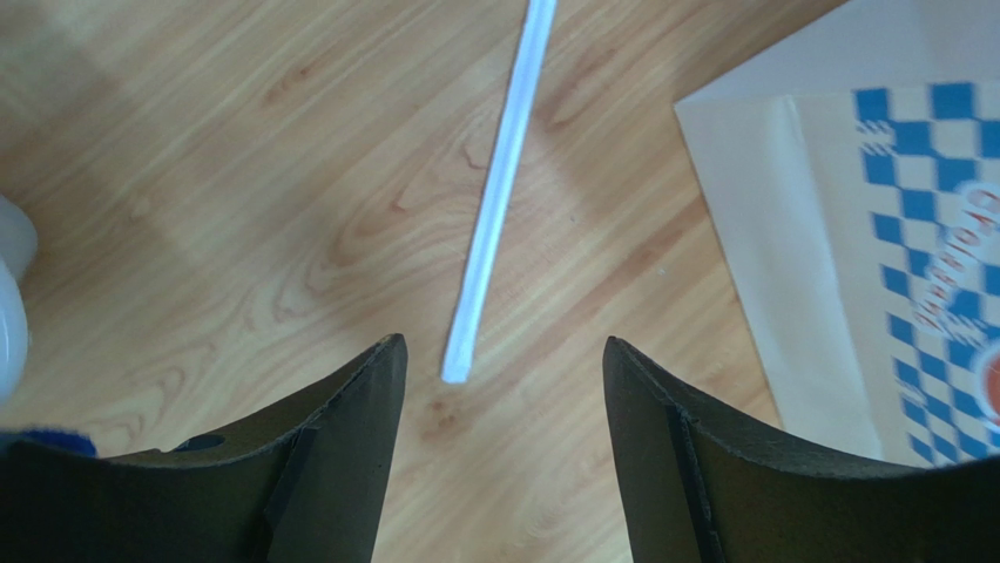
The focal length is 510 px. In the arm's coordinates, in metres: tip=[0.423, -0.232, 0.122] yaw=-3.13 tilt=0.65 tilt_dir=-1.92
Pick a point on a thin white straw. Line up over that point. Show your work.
Thin white straw: pixel (470, 287)
Where the gripper would land: (447, 263)
Offset right in the image ≈ 0.011 m
Offset up in the image ≈ -0.013 m
Image right, in the arm's axes = (cos(yaw), sin(yaw)) = (cos(-3.13), sin(-3.13)) = (-1.000, -0.012)
Image up, in the arm's axes = (-sin(yaw), cos(yaw)) = (0.012, -1.000)
Move = offset right × image right + offset up × image up = 0.011 × (-1.000, -0.012) + (-0.013) × (0.012, -1.000) = (-0.011, 0.013) m
Target = tip + move = (0.423, -0.232) + (-0.011, 0.013) = (0.412, -0.219) m
Length of the move = √((-0.011)² + 0.013²) = 0.017 m
Lined up to begin with (within 0.02 m)? 0.017 < 0.02, so yes
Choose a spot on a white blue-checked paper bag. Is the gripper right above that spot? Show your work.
White blue-checked paper bag: pixel (842, 134)
Where the gripper would land: (447, 263)
Offset right in the image ≈ 0.128 m
Offset up in the image ≈ 0.063 m
Image right, in the arm's axes = (cos(yaw), sin(yaw)) = (cos(-3.13), sin(-3.13)) = (-1.000, -0.012)
Image up, in the arm's axes = (-sin(yaw), cos(yaw)) = (0.012, -1.000)
Move = offset right × image right + offset up × image up = 0.128 × (-1.000, -0.012) + 0.063 × (0.012, -1.000) = (-0.127, -0.065) m
Target = tip + move = (0.423, -0.232) + (-0.127, -0.065) = (0.296, -0.297) m
Length of the move = √((-0.127)² + (-0.065)²) = 0.143 m
Lined up (within 0.02 m)? 0.143 ≥ 0.02, so no
